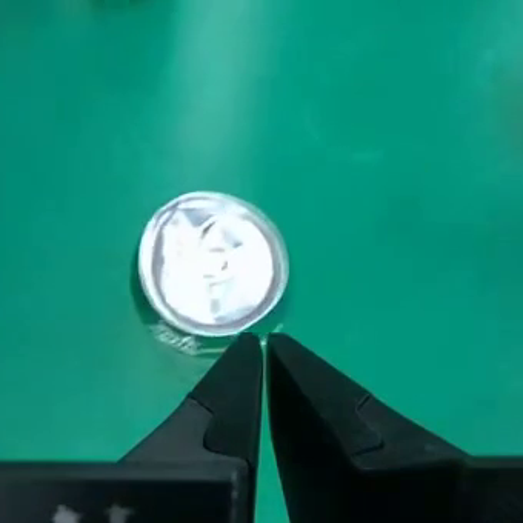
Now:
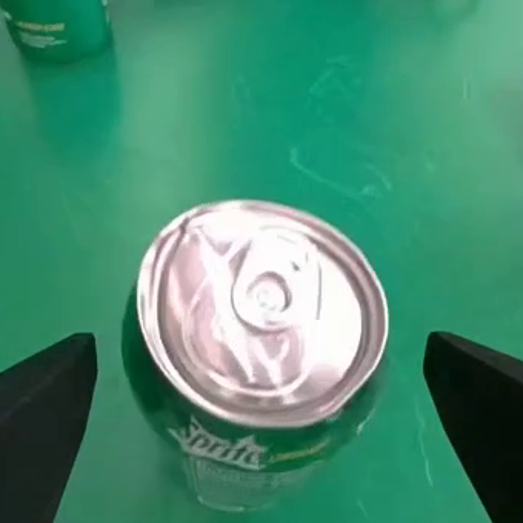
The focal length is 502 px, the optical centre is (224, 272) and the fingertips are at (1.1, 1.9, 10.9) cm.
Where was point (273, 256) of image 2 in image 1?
[224, 235]
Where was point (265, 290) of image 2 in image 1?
[213, 257]
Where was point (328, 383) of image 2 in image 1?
[239, 316]
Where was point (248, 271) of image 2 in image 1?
[207, 242]
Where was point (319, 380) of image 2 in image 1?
[234, 313]
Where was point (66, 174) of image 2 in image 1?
[121, 111]
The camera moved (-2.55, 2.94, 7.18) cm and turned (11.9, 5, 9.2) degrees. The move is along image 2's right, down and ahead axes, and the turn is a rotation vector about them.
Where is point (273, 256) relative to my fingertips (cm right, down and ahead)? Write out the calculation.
In image 1: (224, 235)
Lens distortion: small
Corrected for the turn = (224, 235) rotated by (-11.9, -5, -9.2) degrees = (182, 343)
Disparity in x = 182 - 273 = -91 px
Pixels from centre = 182 - 224 = -42 px
Depth = (focal length * move right - pixels from centre * move ahead) / disparity = (502 * (-2.55) - (-42) * 7.18) / (-91) = (-1280.1 - (-301.56)) / (-91) = -978.54 / (-91) = 10.8 cm
Right of the camera = (x - centre x) * depth / focal length = (273 - 224) * 10.8 / 502 = 1.1 cm
Down from the camera = (y - centre y) * depth / focal length = (256 - 272) * 10.8 / 502 = -0.3 cm
Offset = (right, down, depth) - fingertips = (1.1, -0.3, 10.8) - (1.1, 1.9, 10.9) = (0.0, -2.2, -0.1) cm
If I closed now, would that point be between the fingertips? no
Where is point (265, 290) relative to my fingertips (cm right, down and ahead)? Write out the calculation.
In image 1: (213, 257)
Lens distortion: small
Corrected for the turn = (213, 257) rotated by (-11.9, -5, -9.2) degrees = (175, 368)
Disparity in x = 175 - 265 = -90 px
Pixels from centre = 175 - 224 = -49 px
Depth = (focal length * move right - pixels from centre * move ahead) / disparity = (502 * (-2.55) - (-49) * 7.18) / (-90) = (-1280.1 - (-351.82)) / (-90) = -928.28 / (-90) = 10.3 cm
Right of the camera = (x - centre x) * depth / focal length = (265 - 224) * 10.3 / 502 = 0.8 cm
Down from the camera = (y - centre y) * depth / focal length = (290 - 272) * 10.3 / 502 = 0.4 cm
Offset = (right, down, depth) - fingertips = (0.8, 0.4, 10.3) - (1.1, 1.9, 10.9) = (-0.3, -1.5, -0.6) cm
If I closed now, would that point be between the fingertips? maybe
